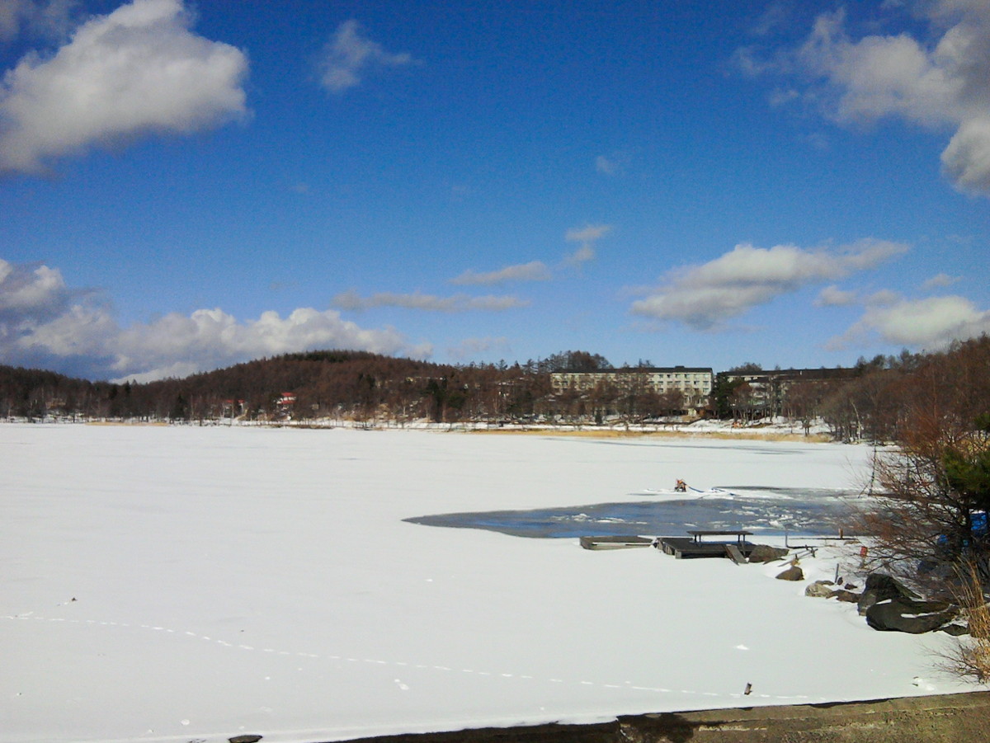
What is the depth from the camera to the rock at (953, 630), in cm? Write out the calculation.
Edges: (938, 631), (968, 631)
True size parallel to the image plane ~ 32.2 cm
Apparent size = 968 - 938 = 30 px
Focal length ~ 750 px
Distance from the camera = focal length * true size / apparent size = 750 * 32.2 / 30 = 805.0 cm
